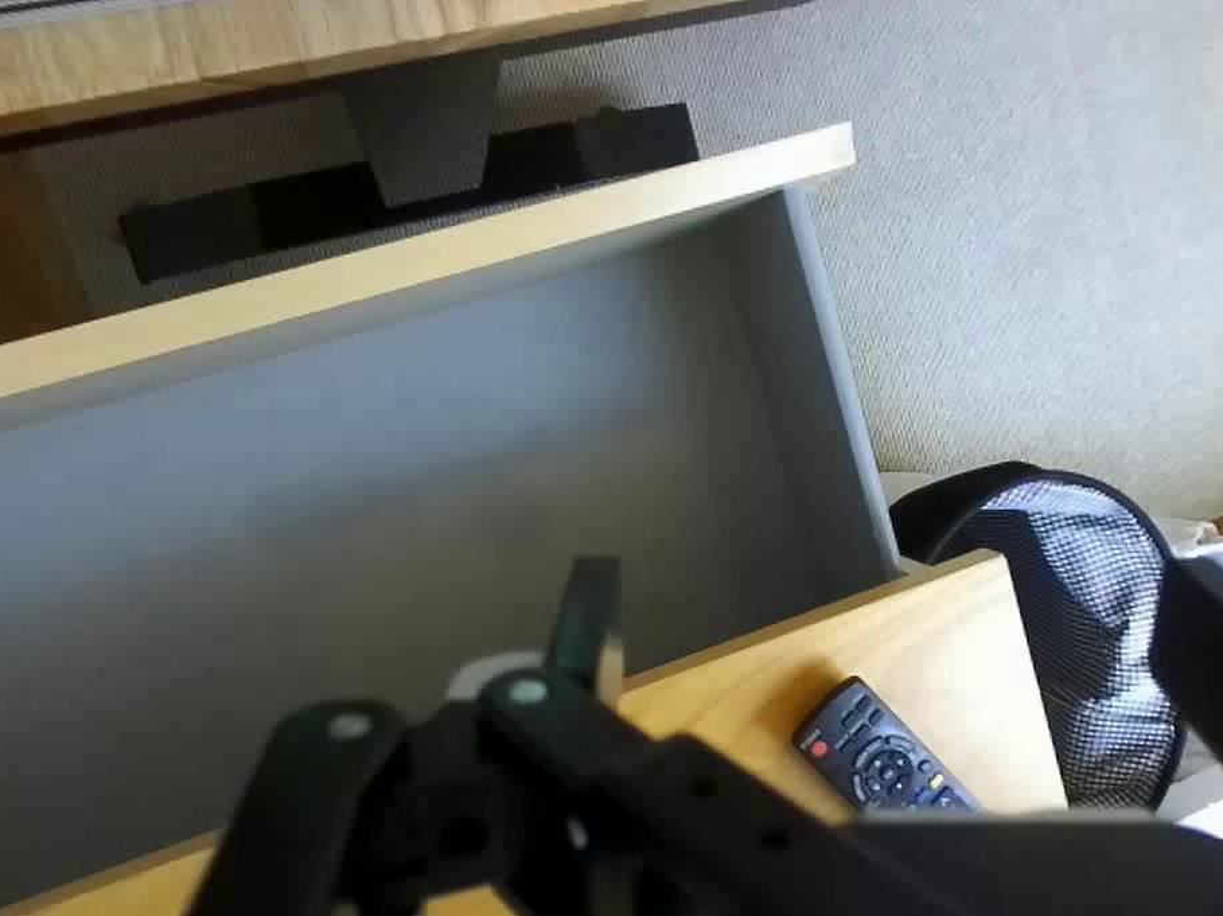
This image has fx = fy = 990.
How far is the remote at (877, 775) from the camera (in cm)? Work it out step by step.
Real size ≈ 4.7 cm
Edges: (852, 801), (917, 736)
Size in pixels = √((917 - 852)² + (801 - 736)²) = 92 px
Depth = focal length × real size / size in pixels = 990 × 4.7 / 92 = 50.6 cm
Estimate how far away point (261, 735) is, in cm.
68.9
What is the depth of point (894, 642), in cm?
53.3
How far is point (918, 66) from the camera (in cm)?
124.2
